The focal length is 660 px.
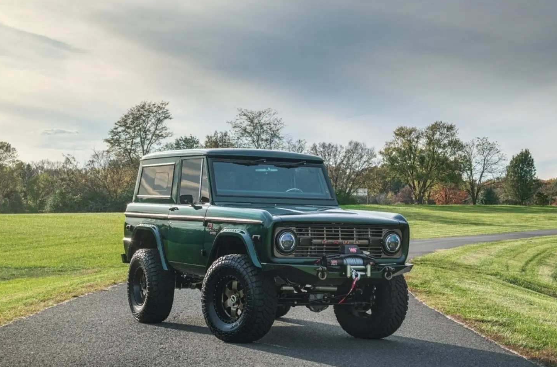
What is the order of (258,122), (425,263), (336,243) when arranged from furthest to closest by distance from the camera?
(258,122) > (425,263) > (336,243)

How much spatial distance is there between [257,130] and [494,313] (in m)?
60.2

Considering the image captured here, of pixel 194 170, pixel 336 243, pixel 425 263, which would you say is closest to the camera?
pixel 336 243

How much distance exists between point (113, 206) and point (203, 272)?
61.6m

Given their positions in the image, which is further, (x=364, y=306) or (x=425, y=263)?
(x=425, y=263)

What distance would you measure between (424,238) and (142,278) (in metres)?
31.7

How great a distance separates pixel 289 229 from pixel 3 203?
70645 mm

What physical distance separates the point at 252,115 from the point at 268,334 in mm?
63615

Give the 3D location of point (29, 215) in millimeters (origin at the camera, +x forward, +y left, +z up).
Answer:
(53721, 20546, -2677)

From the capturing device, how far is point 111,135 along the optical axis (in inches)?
2739

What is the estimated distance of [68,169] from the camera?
7276 cm

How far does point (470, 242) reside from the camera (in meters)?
36.3

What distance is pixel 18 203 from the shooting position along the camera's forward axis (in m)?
72.6

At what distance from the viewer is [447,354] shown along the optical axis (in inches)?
309

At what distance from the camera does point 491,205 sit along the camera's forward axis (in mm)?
80085

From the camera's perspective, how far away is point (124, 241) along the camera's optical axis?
11.0 m

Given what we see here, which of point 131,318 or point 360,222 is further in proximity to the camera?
point 131,318

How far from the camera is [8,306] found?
1258cm

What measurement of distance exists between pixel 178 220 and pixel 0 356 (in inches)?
116

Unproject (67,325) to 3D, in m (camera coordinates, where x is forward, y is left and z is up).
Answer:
(9.41, 3.05, -2.04)

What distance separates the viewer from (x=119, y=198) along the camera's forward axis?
223 ft

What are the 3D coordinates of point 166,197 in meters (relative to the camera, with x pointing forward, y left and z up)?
(9.88, 1.69, -0.20)

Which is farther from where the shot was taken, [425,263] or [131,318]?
[425,263]
